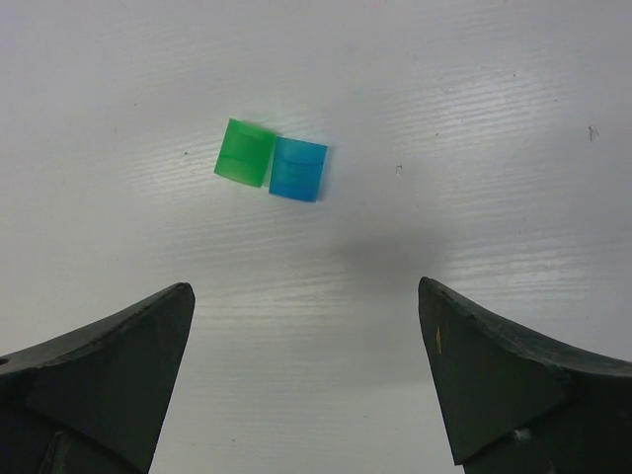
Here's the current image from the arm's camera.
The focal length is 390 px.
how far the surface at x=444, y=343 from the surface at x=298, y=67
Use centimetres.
Approximately 15.7 cm.
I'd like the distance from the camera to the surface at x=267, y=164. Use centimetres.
21.0 cm.
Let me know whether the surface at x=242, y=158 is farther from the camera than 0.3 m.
No
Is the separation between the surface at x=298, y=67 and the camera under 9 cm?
No
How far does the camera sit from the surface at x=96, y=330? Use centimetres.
That's 9.6 cm.
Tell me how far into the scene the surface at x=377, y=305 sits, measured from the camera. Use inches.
Maybe 8.6 in.
